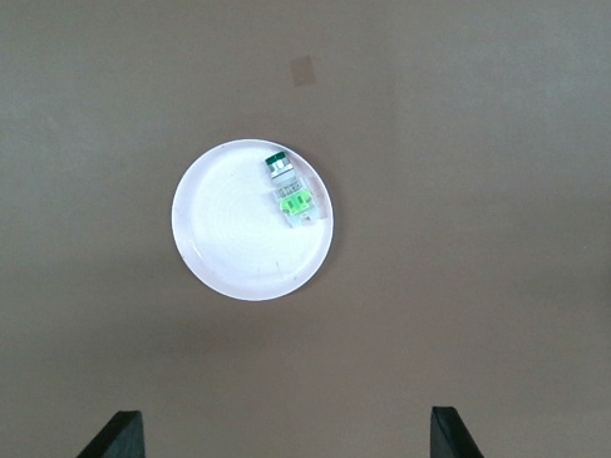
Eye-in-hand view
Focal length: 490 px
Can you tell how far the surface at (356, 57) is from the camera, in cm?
53.4 centimetres
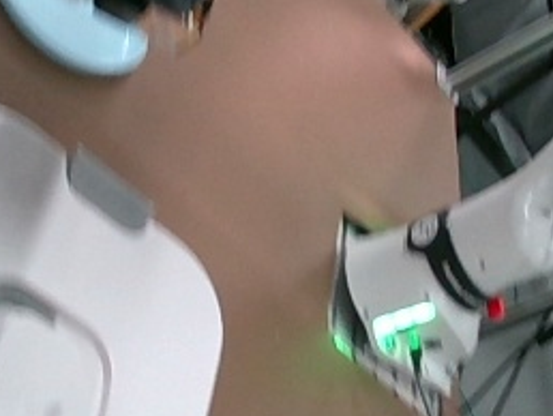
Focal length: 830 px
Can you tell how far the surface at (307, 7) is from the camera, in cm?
128.1 centimetres
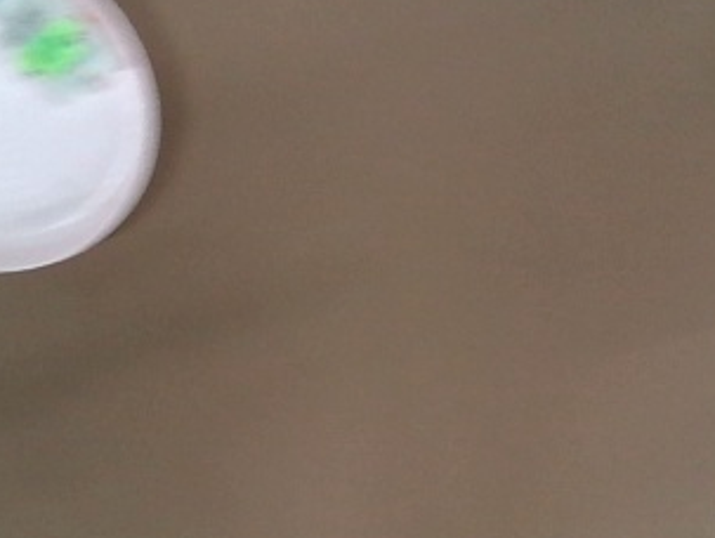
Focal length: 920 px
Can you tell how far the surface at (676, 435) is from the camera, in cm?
61.5 centimetres
